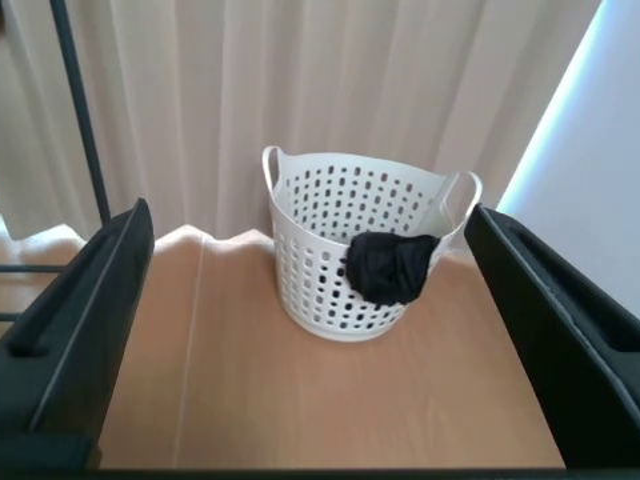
Seen from the camera, the spot at pixel <379, 144> lies at a depth of 1.093 m.
Seen from the camera, the spot at pixel <316, 156> lies at a depth of 1.075 m.
The estimated depth of the spot at pixel <266, 143> from the camera is 1.087 m.
The spot at pixel <266, 143> and the spot at pixel <490, 131> are 0.562 m apart.
The distance separating the spot at pixel <379, 144> and the spot at pixel <204, 168> is roughly 0.448 m.
The distance from the camera to the spot at pixel <490, 131> exceeds that to the spot at pixel <599, 152> by 0.183 m.
Between the spot at pixel <376, 262> and the spot at pixel <316, 156>, the distance is 0.385 m.
The distance between the camera and the spot at pixel <204, 168> comes out to 1.096 m.
